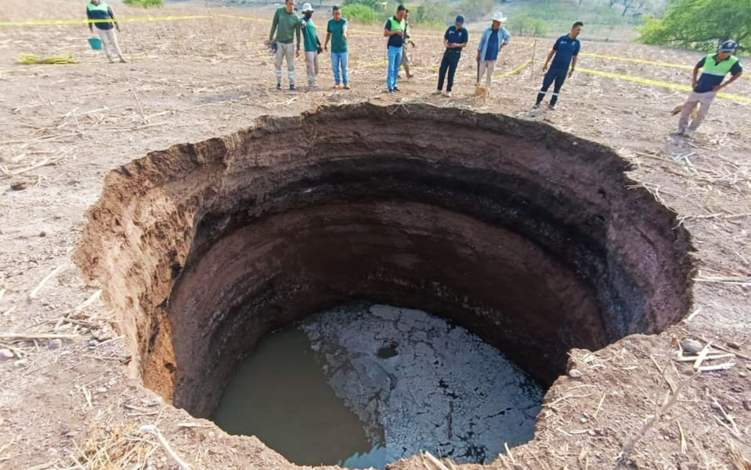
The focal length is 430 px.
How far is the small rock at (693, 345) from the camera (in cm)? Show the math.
Edge pixels: (680, 344), (703, 347)
Actual size ~ 20.5 cm
Apparent size = sqrt((703 - 680)**2 + (347 - 344)**2) = 23 px
Distance from the camera = focal length * actual size / apparent size = 430 * 20.5 / 23 = 383.3 cm
